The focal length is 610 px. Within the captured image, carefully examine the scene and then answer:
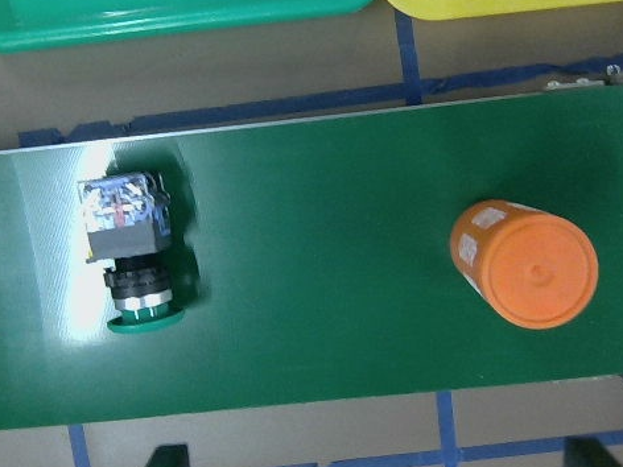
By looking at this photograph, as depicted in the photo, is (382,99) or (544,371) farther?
(382,99)

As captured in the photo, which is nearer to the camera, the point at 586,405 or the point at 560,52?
the point at 560,52

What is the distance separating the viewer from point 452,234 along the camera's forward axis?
31.4cm

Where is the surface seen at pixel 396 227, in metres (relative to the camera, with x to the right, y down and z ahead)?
(0.044, -0.003, 0.319)

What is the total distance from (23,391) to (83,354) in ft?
0.130

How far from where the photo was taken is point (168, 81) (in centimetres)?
38.3

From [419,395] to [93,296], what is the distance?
21.3cm

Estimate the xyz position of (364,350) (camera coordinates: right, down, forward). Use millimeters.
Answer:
(29, 62, 327)

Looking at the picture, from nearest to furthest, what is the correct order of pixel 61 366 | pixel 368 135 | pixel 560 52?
pixel 368 135 < pixel 61 366 < pixel 560 52

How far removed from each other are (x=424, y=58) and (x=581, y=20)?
0.097 m

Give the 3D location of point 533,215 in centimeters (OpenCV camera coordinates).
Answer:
(8.8, -0.7, 24.2)

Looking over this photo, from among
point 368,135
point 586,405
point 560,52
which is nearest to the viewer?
point 368,135

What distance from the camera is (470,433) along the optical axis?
404mm

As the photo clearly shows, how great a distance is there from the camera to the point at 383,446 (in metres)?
0.407

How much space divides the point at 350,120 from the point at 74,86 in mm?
186

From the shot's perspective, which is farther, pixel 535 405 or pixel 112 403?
pixel 535 405

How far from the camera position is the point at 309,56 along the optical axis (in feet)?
1.238

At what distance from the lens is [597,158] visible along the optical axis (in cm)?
30.9

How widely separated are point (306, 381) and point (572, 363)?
5.55 inches

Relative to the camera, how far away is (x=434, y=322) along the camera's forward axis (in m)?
0.323

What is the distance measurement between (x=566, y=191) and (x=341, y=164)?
0.117 metres

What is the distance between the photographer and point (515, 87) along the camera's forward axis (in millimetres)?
374

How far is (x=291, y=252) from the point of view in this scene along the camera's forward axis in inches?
12.75
